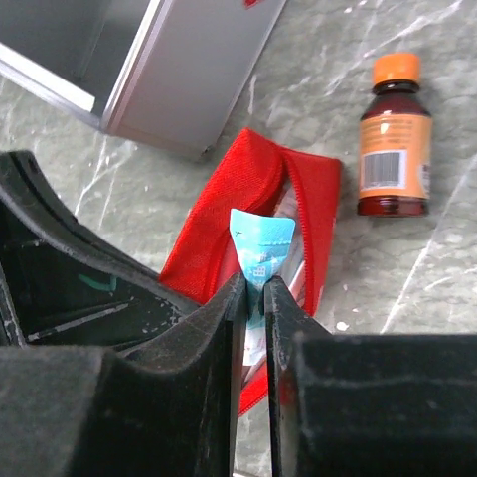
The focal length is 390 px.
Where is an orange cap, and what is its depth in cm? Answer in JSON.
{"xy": [394, 67], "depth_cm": 23.8}
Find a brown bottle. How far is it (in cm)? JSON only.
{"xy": [396, 128], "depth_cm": 22.9}
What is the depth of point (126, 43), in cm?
33.3
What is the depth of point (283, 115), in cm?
29.5
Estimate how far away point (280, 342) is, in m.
0.083
